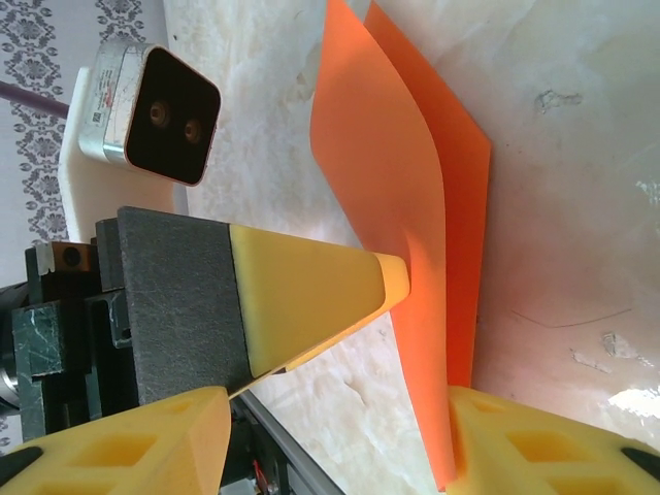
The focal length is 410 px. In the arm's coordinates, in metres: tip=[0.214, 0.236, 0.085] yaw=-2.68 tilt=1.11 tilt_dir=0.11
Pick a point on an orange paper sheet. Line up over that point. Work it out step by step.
Orange paper sheet: at (388, 123)
Spot straight below the gripper: (541, 345)
Gap right in the image ≈ -0.074 m
Gap up in the image ≈ 0.079 m
Image right, in the arm's axes = (cos(yaw), sin(yaw)) = (cos(-2.68), sin(-2.68)) = (-0.895, -0.445)
Image up, in the arm's axes = (-sin(yaw), cos(yaw)) = (0.445, -0.895)
Move = gap right × image right + gap up × image up = -0.074 × (-0.895, -0.445) + 0.079 × (0.445, -0.895) = (0.101, -0.038) m
Goal = tip + move = (0.214, 0.236) + (0.101, -0.038) = (0.315, 0.198) m
Distance to move = √(0.101² + (-0.038)²) = 0.108 m
Lined up before moving (within 0.02 m)? 0.108 ≥ 0.02, so no
